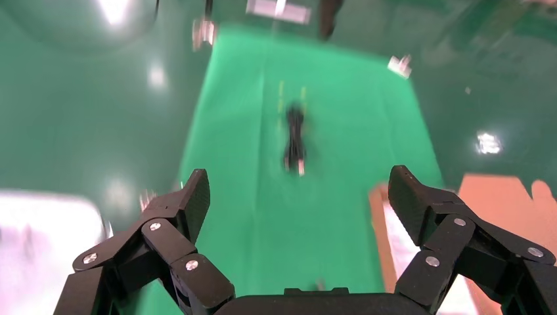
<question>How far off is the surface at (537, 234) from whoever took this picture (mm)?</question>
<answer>roughly 564 mm</answer>
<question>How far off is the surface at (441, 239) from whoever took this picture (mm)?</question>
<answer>roughly 90 mm</answer>
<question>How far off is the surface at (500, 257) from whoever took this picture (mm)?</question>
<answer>roughly 91 mm</answer>
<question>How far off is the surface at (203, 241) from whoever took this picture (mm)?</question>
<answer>roughly 465 mm</answer>
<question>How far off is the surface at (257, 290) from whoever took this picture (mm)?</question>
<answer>roughly 443 mm</answer>
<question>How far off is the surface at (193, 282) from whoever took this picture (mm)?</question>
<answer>roughly 76 mm</answer>
